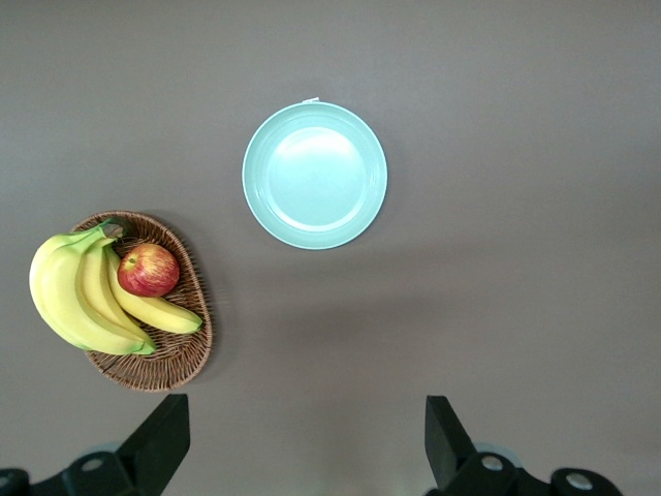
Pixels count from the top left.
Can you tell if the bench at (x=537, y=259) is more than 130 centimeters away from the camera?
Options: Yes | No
No
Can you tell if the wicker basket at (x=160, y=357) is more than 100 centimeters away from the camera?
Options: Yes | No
No
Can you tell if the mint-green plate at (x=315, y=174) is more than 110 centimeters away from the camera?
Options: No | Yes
No
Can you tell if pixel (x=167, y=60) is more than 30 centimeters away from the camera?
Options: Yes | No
Yes
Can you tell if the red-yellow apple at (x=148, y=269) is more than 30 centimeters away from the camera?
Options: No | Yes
Yes
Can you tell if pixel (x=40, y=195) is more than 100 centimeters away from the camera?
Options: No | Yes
No
